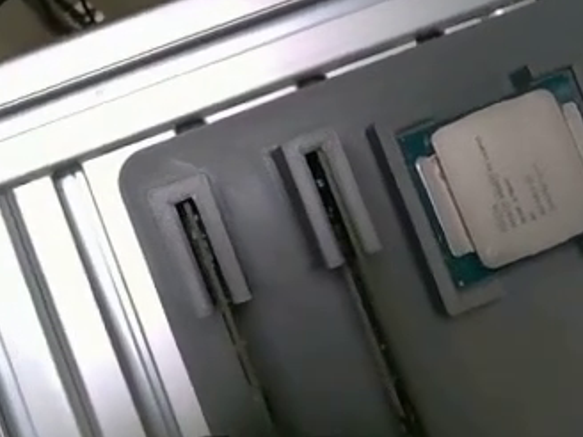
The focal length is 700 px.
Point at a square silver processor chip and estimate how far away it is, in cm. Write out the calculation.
Position in the image: (519, 178)
Endpoints: (487, 108), (549, 248)
Size in the image = √((549 − 487)² + (248 − 108)²) = 153 px
Actual size ≈ 4.2 cm
Depth = focal length × actual size / size in the image = 700 × 4.2 / 153 = 19.2 cm
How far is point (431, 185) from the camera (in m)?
0.193
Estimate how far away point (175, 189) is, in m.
0.180
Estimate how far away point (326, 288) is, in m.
0.203
